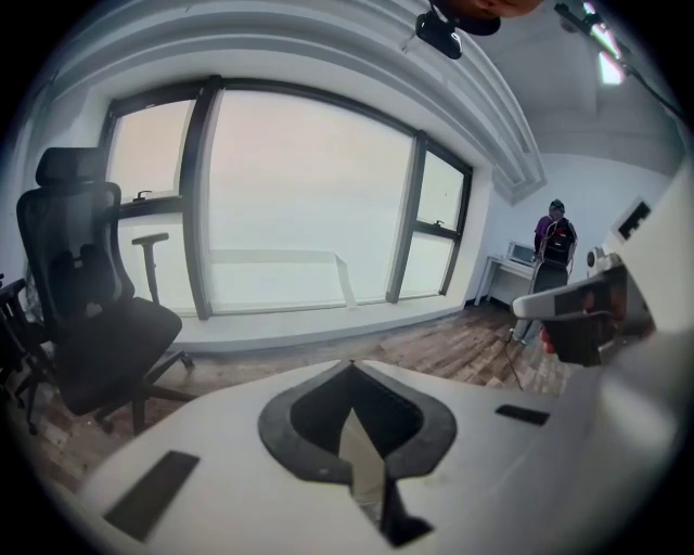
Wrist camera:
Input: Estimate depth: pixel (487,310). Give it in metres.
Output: 1.93 m
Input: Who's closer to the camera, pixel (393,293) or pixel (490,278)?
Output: pixel (393,293)
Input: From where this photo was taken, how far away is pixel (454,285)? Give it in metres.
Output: 1.91 m
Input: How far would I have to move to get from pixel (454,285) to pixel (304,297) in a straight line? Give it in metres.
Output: 1.84 m
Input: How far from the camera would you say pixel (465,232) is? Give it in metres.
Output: 1.74 m
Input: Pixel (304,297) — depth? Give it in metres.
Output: 1.34 m
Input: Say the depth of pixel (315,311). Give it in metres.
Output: 1.32 m
